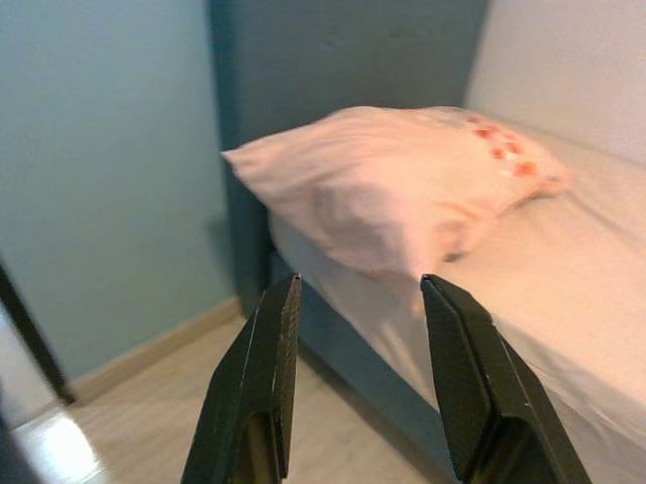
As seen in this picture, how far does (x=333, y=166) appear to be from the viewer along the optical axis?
0.605 m

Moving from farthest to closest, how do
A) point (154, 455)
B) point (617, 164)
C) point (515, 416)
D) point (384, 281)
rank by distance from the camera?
1. point (617, 164)
2. point (154, 455)
3. point (384, 281)
4. point (515, 416)

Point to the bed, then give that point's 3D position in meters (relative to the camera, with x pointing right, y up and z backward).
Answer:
(565, 272), at (0.375, -0.056, -0.635)

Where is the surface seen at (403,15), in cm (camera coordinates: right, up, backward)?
(16.7, 47.1, -86.9)

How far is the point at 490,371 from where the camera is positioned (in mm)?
74

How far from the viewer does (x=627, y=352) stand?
1.678ft

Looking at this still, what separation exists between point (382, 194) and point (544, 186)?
1.379 feet

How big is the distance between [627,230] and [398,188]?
0.516 m

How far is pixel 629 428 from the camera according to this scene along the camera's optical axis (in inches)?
17.75

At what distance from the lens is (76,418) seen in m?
0.882

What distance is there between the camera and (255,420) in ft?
0.219

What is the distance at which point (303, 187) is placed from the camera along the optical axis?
631mm

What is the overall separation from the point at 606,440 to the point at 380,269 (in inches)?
12.82

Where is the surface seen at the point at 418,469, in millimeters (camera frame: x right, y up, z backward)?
(192, -476, -833)

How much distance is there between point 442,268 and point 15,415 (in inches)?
34.69

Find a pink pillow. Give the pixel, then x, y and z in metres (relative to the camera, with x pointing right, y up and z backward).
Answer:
(390, 187), at (0.090, 0.068, -0.564)

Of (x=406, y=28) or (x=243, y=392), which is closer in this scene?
(x=243, y=392)

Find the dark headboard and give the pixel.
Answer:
(333, 62)

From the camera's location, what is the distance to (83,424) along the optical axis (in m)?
0.873

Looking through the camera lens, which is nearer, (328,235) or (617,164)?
(328,235)
